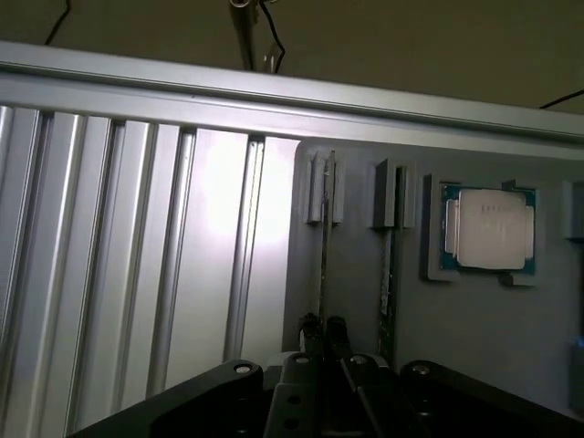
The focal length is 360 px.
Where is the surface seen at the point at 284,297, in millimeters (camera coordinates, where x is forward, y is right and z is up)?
(199, -4, -42)

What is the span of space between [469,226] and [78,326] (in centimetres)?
21.6

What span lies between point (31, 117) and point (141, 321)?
13.1 centimetres

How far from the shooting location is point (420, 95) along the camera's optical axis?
21.3cm

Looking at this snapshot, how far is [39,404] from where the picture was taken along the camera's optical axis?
18.9cm

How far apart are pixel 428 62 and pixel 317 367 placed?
1216 millimetres

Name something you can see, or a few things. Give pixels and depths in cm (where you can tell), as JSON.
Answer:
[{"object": "grey holder", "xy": [475, 338], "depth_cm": 19.8}, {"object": "silver CPU", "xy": [488, 228], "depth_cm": 18.9}, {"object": "ram", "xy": [326, 237]}]

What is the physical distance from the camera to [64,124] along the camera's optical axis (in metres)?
0.200

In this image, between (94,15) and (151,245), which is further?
(94,15)

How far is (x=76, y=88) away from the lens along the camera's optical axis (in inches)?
8.09

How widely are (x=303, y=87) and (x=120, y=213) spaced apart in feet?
0.414

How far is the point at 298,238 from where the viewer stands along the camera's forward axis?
20.0 cm

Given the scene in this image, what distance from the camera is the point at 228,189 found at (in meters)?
0.204

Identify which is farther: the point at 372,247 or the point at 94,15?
the point at 94,15

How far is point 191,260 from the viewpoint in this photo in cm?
20.0

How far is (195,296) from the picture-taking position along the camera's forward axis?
0.199 m

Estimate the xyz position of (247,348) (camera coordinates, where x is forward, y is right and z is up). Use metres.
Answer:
(0.197, -0.024, -0.069)

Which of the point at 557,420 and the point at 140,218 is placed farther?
the point at 140,218
